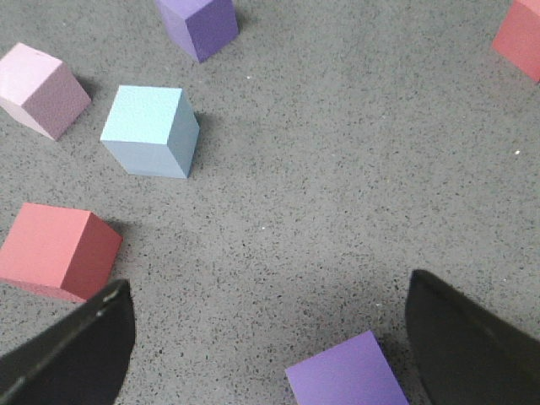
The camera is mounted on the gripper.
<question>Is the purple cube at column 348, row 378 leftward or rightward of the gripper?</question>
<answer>Right for the purple cube at column 348, row 378.</answer>
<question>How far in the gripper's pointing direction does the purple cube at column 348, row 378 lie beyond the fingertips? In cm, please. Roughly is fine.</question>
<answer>Approximately 10 centimetres.</answer>
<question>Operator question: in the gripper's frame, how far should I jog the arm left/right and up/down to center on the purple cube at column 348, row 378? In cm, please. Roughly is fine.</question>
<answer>Move 5 centimetres right and 12 centimetres down.</answer>
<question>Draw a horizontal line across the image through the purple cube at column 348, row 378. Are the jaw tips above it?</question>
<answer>Yes.</answer>
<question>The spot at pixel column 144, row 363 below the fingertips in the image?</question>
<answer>Yes.</answer>
